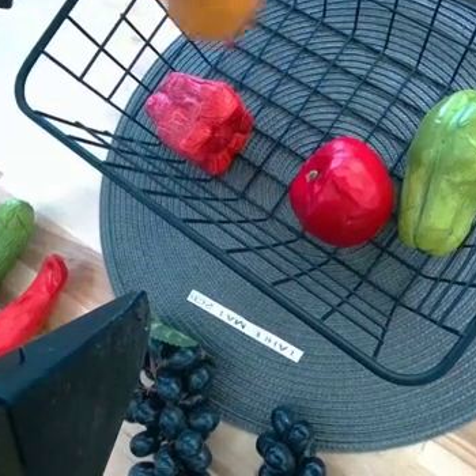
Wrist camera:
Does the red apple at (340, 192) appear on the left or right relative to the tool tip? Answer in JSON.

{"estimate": "right"}

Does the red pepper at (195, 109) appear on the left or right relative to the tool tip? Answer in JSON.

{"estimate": "left"}

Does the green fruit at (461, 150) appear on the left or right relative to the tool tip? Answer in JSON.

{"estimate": "right"}

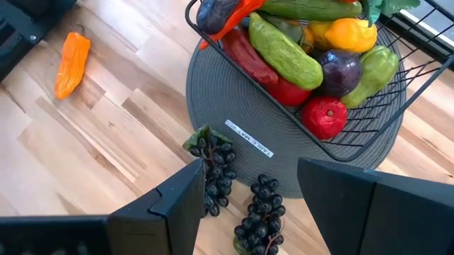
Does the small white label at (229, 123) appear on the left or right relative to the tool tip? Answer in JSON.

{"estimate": "left"}

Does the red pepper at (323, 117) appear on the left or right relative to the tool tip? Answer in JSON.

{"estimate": "right"}

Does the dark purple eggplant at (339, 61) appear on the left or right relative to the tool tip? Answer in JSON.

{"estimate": "right"}

